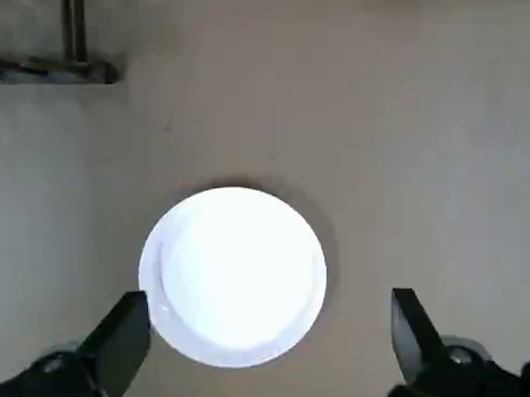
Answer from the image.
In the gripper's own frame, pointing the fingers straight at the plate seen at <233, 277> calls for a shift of 0.06 m to the left and 0.11 m down.
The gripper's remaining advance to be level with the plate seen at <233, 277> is 0.26 m.
